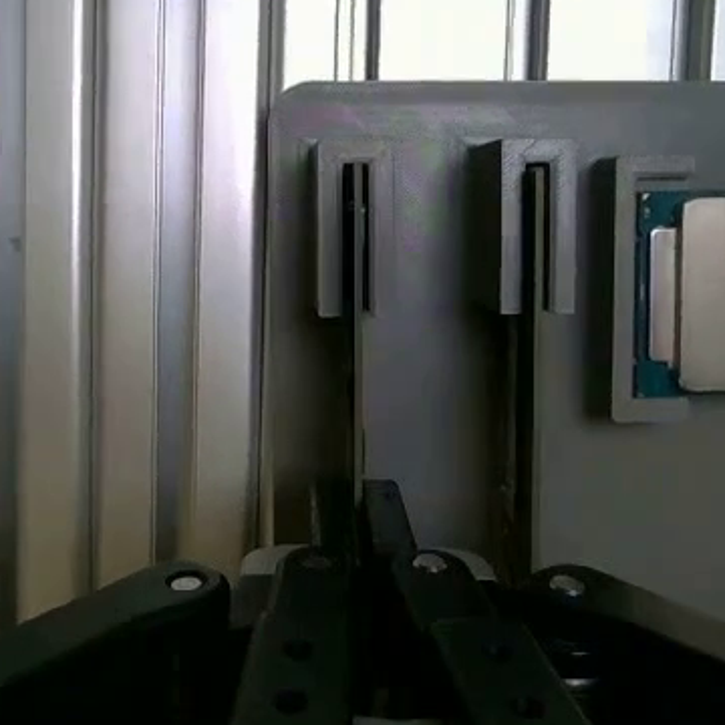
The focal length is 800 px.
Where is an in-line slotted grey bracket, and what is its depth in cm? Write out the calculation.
Location: (500, 162)
Edge pixels: (522, 139), (522, 297)
Size in the image = 297 - 139 = 158 px
Physical size ≈ 3.1 cm
Distance from the camera = focal length * physical size / size in the image = 800 * 3.1 / 158 = 15.7 cm
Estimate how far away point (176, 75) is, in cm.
18.2
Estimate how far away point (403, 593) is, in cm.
10.2
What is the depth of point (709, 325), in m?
0.166
